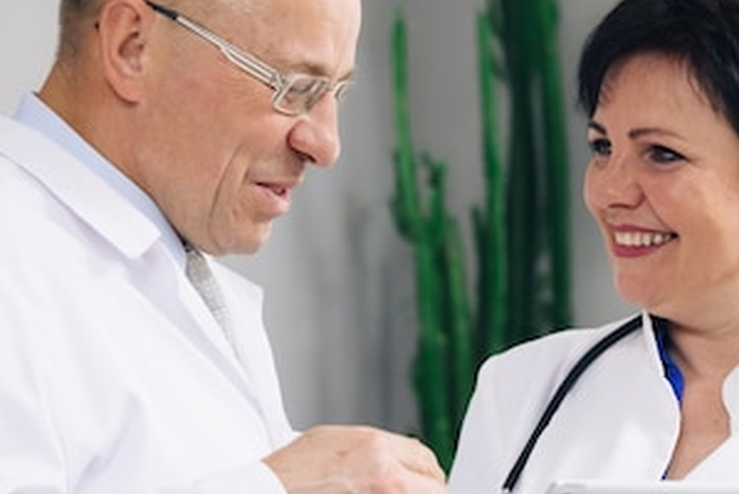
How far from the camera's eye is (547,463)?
203 cm

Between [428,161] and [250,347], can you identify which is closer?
[250,347]

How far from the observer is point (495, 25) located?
3802mm

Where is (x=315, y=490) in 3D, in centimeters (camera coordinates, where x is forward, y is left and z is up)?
(151, 4, -17)

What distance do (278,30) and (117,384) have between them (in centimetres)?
31

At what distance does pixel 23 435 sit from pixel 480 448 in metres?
0.69

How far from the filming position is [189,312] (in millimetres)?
1733

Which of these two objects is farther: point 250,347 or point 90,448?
point 250,347

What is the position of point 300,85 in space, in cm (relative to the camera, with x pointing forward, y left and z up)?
(172, 5, 13)

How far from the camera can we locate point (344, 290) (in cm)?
379

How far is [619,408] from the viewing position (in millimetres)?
2046

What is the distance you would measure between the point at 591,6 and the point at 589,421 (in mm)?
1796

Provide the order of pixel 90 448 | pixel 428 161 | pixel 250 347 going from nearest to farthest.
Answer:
pixel 90 448 < pixel 250 347 < pixel 428 161

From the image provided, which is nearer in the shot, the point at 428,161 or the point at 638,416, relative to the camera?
the point at 638,416

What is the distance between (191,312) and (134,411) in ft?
0.52

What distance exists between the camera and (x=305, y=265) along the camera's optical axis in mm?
3676

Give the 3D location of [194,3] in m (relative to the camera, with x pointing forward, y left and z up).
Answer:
(1.69, 0.14, 0.19)

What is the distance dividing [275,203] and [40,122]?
0.65ft

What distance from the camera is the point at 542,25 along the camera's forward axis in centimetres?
371

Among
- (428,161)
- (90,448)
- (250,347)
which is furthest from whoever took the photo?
(428,161)

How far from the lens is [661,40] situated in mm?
2048

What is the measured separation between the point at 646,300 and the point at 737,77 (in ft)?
0.74

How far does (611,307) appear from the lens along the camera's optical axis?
368 cm
